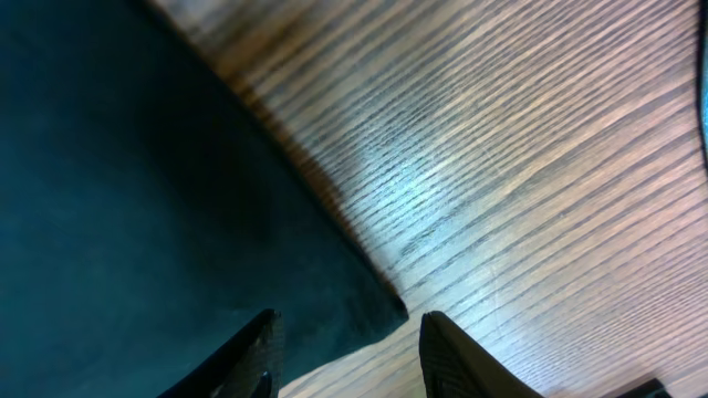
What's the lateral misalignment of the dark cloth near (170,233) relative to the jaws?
left: 2.3 in
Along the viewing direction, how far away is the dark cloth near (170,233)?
4.5 in
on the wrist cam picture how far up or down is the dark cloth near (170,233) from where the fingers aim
up: 0.5 in
